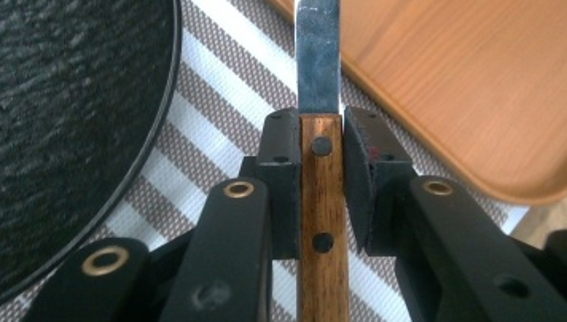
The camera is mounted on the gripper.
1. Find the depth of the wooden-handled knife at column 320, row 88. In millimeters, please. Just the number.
116
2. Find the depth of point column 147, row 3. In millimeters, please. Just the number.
159
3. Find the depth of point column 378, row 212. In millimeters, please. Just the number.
86
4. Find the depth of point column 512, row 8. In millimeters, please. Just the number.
188
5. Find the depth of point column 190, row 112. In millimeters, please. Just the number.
170
